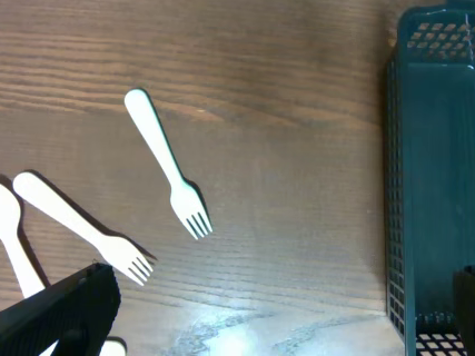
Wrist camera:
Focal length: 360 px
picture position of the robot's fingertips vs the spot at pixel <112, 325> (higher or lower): Higher.
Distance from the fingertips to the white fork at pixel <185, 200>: 26.6 centimetres.
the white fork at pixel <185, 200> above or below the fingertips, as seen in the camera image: Above.
